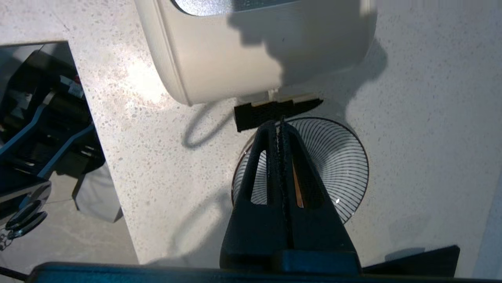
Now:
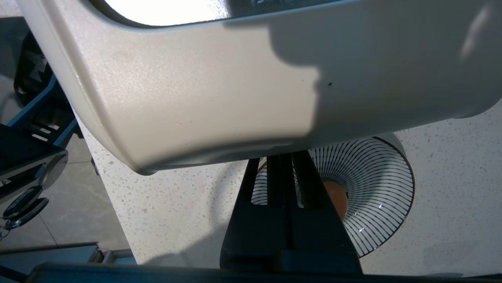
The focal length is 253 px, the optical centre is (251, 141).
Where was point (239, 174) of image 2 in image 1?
[229, 163]
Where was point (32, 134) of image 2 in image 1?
[14, 168]
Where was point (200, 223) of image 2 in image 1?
[197, 212]
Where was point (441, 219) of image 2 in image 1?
[397, 196]
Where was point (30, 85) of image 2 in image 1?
[11, 122]
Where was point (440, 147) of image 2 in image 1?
[384, 132]
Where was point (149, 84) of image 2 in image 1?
[196, 44]
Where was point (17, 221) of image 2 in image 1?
[19, 231]
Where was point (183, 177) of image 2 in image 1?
[182, 169]
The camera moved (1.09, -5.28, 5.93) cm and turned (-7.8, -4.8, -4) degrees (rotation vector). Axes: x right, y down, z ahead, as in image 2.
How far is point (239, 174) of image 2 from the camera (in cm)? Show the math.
Same point in image 1: (229, 163)
Lens distortion: small
Corrected for the turn = (229, 163) rotated by (7.8, 4.8, 4) degrees = (250, 128)
Disparity in y = 128 − 174 = -46 px
Pixels from centre = 128 − 141 = -13 px
Depth = (focal length × move down − pixels from centre × move ahead) ÷ disparity = (253 × (-5.28) − (-13) × 5.93) ÷ (-46) = (-1335.84 − (-77.09)) ÷ (-46) = -1258.75 ÷ (-46) = 27.4 cm
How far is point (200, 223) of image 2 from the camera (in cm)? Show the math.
Same point in image 1: (197, 212)
Lens distortion: small
Corrected for the turn = (197, 212) rotated by (7.8, 4.8, 4) degrees = (217, 172)
Disparity in y = 172 − 223 = -51 px
Pixels from centre = 172 − 141 = 31 px
Depth = (focal length × move down − pixels from centre × move ahead) ÷ disparity = (253 × (-5.28) − 31 × 5.93) ÷ (-51) = (-1335.84 − 183.83) ÷ (-51) = -1519.67 ÷ (-51) = 29.8 cm
